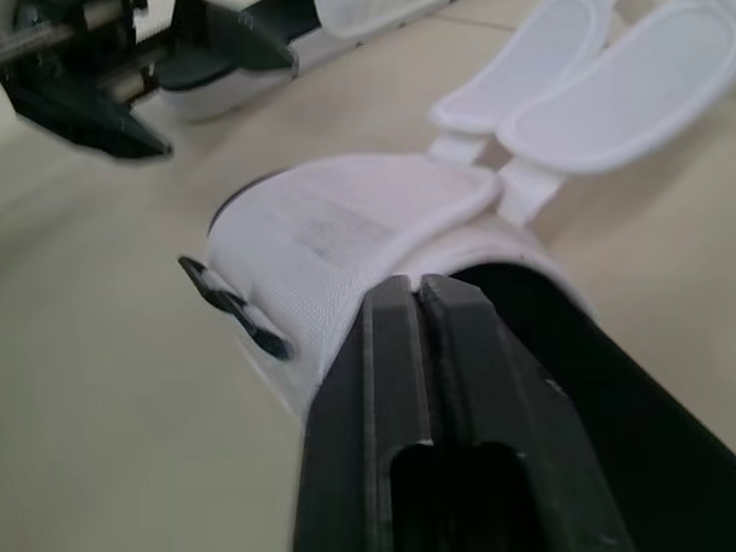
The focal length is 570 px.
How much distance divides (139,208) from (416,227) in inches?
9.22

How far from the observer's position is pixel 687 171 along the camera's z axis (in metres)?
0.233

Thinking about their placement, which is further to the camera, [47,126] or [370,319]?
[47,126]

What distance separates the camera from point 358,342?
0.076 metres

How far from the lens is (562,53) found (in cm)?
19.5

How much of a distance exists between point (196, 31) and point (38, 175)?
7.33 inches

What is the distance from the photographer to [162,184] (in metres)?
0.331

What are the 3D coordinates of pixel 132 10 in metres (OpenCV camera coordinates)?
(-0.104, -0.117, 0.245)

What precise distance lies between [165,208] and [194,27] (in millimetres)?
99

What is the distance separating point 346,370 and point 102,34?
0.778ft

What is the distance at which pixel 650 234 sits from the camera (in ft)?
0.711

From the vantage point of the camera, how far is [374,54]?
0.367 meters

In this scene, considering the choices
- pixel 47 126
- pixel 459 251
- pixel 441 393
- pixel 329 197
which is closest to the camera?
pixel 441 393

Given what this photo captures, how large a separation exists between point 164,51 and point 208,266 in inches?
5.41

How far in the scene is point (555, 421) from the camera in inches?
2.51

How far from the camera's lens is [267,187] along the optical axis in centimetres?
20.0

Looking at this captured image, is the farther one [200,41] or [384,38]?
[384,38]

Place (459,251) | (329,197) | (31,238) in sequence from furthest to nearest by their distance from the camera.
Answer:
(31,238) > (329,197) > (459,251)

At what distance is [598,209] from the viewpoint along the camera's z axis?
23.2 centimetres

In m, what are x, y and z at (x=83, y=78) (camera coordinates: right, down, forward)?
(-0.122, -0.085, 0.240)

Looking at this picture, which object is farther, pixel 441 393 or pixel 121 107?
pixel 121 107

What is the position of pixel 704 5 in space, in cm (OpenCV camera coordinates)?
(10.3, -8.3, 16.9)

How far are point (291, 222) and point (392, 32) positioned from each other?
0.261 m
